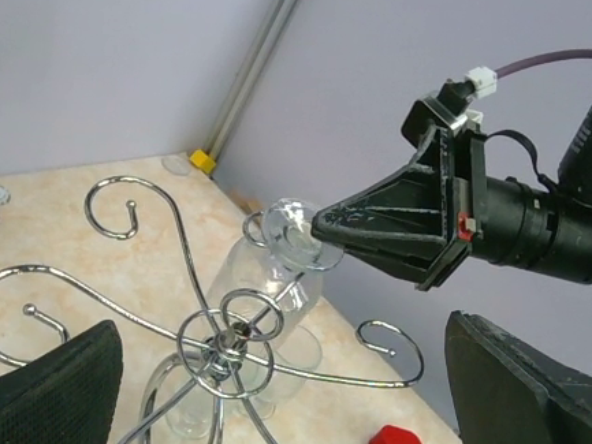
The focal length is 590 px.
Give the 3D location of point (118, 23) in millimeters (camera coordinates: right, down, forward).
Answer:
(-230, -256, 774)

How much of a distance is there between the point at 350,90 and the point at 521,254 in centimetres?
59.0

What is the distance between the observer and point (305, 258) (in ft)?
1.228

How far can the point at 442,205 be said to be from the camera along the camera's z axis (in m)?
0.376

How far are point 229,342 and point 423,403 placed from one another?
0.622 m

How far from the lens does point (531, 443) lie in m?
0.096

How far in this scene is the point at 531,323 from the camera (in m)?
0.828

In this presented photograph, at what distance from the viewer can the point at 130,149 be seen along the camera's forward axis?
963 millimetres

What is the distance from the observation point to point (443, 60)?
0.836m

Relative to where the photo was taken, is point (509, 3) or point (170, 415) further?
point (509, 3)

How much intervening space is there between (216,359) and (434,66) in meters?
0.646

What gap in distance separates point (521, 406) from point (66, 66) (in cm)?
77.4

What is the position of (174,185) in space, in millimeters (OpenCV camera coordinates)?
(-202, -60, 983)

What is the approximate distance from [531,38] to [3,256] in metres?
0.708

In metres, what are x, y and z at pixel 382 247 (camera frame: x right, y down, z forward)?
(0.054, 0.017, 0.369)

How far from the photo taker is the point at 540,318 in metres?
0.820

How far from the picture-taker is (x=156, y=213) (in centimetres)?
90.5

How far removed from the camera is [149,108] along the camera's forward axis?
3.049 feet

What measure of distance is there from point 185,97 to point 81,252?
12.90 inches

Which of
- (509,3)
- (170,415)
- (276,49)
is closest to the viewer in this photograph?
(170,415)

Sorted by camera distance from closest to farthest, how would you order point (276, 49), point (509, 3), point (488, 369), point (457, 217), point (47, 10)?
point (488, 369) < point (457, 217) < point (47, 10) < point (509, 3) < point (276, 49)

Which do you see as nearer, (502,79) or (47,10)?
(47,10)

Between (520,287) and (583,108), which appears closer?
(583,108)
